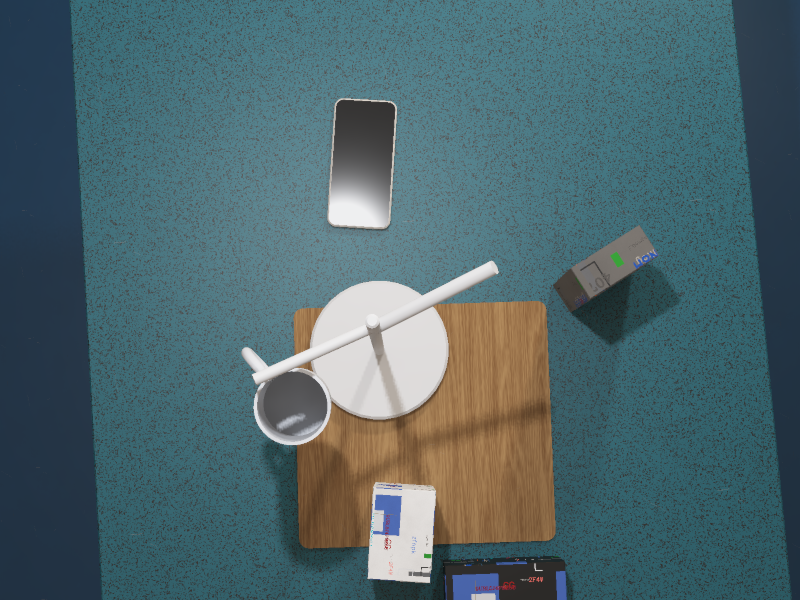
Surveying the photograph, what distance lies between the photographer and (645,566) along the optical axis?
160.1 centimetres

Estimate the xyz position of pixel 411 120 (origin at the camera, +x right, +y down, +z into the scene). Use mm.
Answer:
(14, -211, 1650)

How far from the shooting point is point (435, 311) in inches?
63.51

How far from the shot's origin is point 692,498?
160.8 cm

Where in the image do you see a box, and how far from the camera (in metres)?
(605, 268), 1.461 metres

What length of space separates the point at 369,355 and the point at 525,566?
29.6 centimetres

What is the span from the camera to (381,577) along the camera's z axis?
1448mm

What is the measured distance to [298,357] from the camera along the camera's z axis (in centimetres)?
123.8

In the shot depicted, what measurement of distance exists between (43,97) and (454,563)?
1.388m

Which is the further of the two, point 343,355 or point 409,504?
point 343,355

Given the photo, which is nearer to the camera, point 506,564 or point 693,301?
point 506,564

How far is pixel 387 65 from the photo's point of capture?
65.19 inches

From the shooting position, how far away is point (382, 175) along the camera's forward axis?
1.635 meters

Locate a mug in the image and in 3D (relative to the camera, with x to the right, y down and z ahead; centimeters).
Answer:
(290,403), at (-10.8, 10.2, 137.9)

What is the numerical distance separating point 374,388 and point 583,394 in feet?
0.794

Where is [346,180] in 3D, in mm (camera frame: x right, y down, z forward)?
(-62, -139, 1635)

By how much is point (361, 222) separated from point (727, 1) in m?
0.509

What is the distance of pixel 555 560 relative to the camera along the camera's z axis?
1.546 metres
